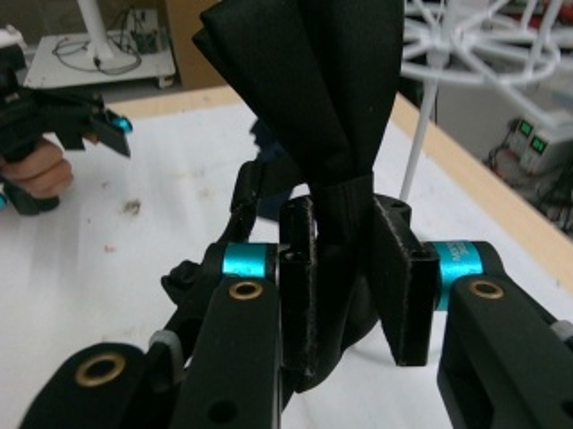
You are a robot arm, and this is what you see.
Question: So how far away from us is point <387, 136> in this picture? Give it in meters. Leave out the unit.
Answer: 0.493

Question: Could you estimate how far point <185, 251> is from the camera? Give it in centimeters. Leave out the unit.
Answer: 35.4

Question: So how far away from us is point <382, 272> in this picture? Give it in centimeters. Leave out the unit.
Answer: 8.8

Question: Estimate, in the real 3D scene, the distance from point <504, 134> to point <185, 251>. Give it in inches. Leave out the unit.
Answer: 70.4

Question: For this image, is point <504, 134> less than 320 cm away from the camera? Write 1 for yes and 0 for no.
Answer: 1

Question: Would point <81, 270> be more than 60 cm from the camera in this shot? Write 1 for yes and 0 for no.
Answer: 0

